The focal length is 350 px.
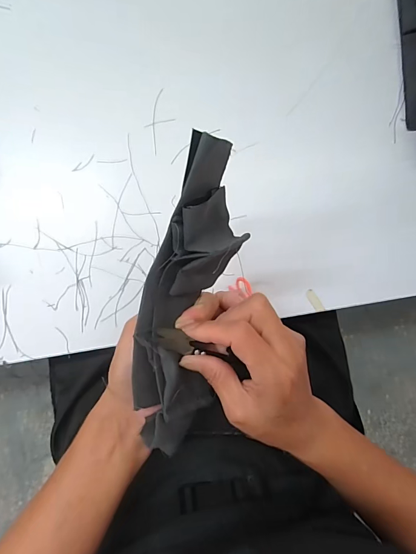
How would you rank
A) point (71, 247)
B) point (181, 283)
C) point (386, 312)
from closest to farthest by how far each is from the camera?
point (181, 283), point (71, 247), point (386, 312)

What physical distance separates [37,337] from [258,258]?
0.781 feet

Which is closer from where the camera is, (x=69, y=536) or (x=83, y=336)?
(x=69, y=536)

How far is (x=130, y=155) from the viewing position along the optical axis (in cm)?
35.0

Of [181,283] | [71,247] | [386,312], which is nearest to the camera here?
[181,283]

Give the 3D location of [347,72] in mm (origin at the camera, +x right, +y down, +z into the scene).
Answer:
(150, -220, 373)

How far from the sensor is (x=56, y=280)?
13.63 inches

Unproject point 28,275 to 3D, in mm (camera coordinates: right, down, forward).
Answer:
(-176, -1, 344)

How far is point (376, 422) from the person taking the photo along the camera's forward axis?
1.216m

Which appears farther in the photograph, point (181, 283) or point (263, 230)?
point (263, 230)

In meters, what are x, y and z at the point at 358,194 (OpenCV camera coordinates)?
(0.165, -0.091, 0.382)

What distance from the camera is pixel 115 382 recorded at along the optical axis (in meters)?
0.245

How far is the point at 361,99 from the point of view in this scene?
375mm

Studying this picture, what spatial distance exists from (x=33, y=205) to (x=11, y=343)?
138 millimetres

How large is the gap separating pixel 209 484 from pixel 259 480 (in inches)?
1.82

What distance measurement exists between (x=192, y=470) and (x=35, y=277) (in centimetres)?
23.8

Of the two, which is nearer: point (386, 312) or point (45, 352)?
point (45, 352)

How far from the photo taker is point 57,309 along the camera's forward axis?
0.348 meters

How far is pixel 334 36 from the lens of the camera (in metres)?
0.376

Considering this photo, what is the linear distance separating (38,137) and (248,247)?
0.235m

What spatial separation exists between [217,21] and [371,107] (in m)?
0.188

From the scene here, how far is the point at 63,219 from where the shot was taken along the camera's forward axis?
346 mm

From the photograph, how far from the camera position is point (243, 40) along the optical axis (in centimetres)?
36.8
